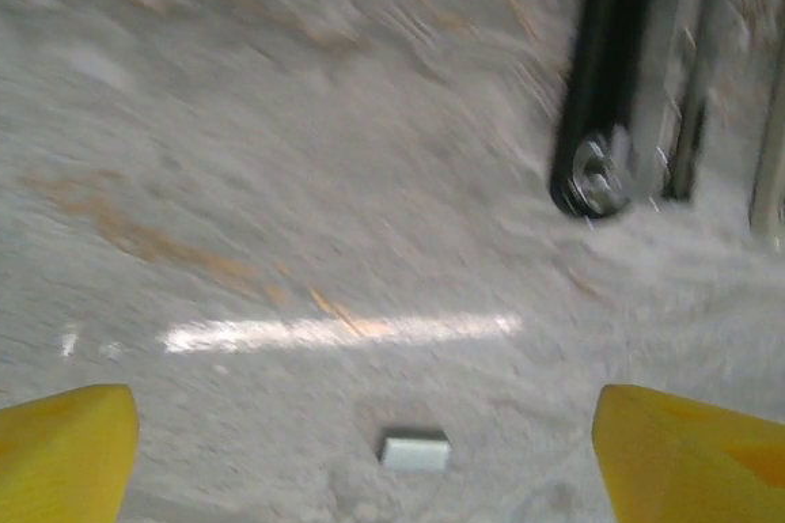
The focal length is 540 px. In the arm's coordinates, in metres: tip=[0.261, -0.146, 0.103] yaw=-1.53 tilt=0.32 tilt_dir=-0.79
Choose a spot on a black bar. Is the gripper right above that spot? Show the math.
Black bar: pixel (609, 50)
Going straight down, the gripper lands at: (299, 258)
Error right in the picture ≈ 0.103 m
Error up in the picture ≈ 0.068 m
Picture right, in the arm's axes = (cos(yaw), sin(yaw)) = (cos(-1.53), sin(-1.53)) = (0.041, -0.999)
Picture up, in the arm's axes = (-sin(yaw), cos(yaw)) = (0.999, 0.041)
Move = error right × picture right + error up × picture up = 0.103 × (0.041, -0.999) + 0.068 × (0.999, 0.041) = (0.072, -0.100) m
Goal = tip + move = (0.261, -0.146) + (0.072, -0.100) = (0.333, -0.246) m
Distance to move = √(0.072² + (-0.100)²) = 0.123 m
Lined up (within 0.02 m)? 0.123 ≥ 0.02, so no
